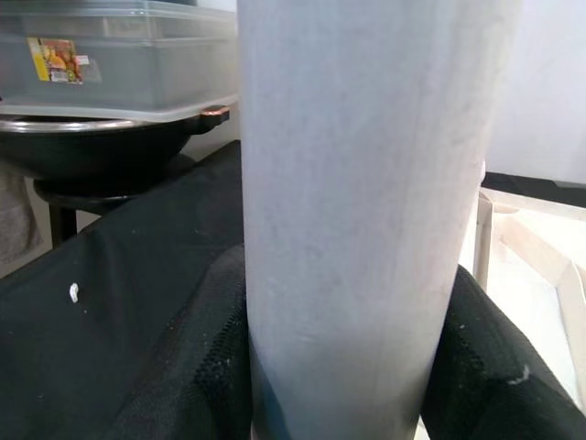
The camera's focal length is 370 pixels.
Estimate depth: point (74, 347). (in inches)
10.0 in
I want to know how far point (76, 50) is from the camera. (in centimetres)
51.6 cm
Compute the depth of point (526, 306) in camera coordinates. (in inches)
11.5 in
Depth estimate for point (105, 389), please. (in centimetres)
22.6 cm
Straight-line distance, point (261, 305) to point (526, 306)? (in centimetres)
30.0 cm
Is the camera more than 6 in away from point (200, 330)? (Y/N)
N
